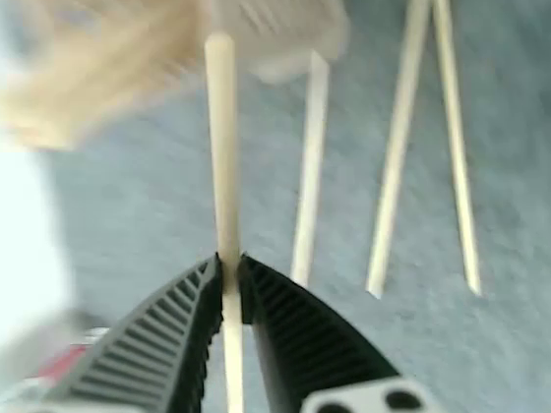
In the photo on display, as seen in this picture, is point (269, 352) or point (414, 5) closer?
point (269, 352)

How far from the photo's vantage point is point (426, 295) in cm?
28.9

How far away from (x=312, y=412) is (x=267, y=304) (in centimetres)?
4.1

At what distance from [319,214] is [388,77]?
0.102 m

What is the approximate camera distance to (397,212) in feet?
0.934

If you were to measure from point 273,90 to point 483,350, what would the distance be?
0.708ft

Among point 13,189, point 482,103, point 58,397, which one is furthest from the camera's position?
point 13,189

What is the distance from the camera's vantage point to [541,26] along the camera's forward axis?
0.224 m

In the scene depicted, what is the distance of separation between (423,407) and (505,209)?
21.4cm

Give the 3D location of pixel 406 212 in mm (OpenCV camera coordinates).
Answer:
(83, 4, 282)

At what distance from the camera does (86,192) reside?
449mm

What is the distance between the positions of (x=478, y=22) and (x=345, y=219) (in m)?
0.139

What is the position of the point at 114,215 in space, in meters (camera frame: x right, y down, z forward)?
(-0.160, 0.009, 0.440)

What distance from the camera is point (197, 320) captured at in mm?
103

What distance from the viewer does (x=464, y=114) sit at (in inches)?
9.94

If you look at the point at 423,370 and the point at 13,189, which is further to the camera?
the point at 13,189

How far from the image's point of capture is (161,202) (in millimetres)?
401

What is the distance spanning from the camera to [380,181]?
0.285m

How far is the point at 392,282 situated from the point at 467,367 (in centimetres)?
7.0

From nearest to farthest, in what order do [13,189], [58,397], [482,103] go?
[58,397] → [482,103] → [13,189]

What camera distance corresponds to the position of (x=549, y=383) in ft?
0.864

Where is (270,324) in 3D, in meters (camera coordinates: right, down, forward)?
(-0.001, 0.027, 0.103)
